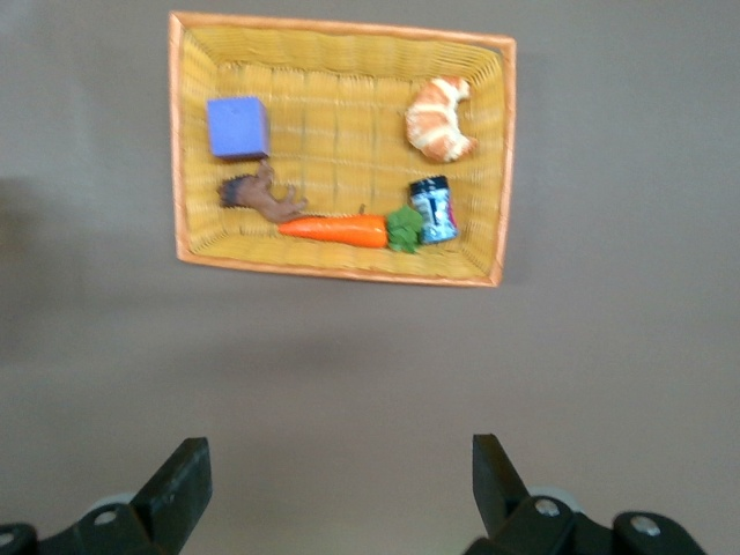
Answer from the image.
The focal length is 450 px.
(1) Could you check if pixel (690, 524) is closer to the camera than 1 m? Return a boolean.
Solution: true
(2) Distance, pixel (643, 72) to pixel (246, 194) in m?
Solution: 0.526
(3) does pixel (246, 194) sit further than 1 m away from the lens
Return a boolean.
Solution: false
